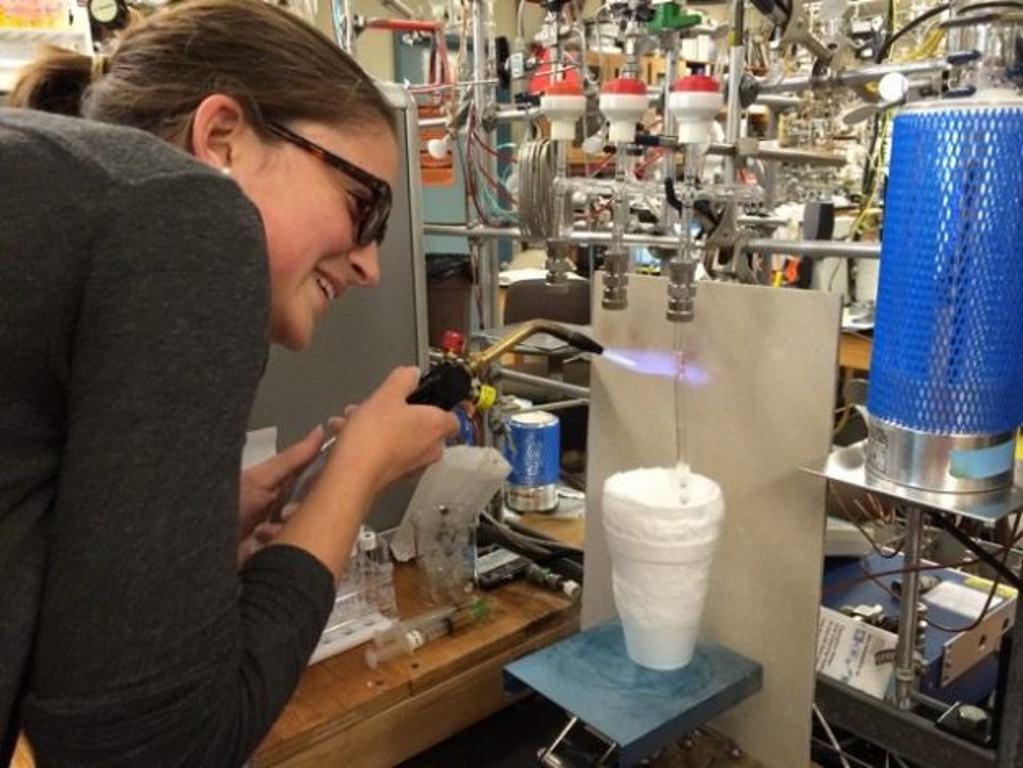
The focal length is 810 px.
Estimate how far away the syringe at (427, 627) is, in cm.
123.1
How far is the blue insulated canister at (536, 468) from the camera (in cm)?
166.4
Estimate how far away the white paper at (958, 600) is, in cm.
130.8
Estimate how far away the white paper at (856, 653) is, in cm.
113.7
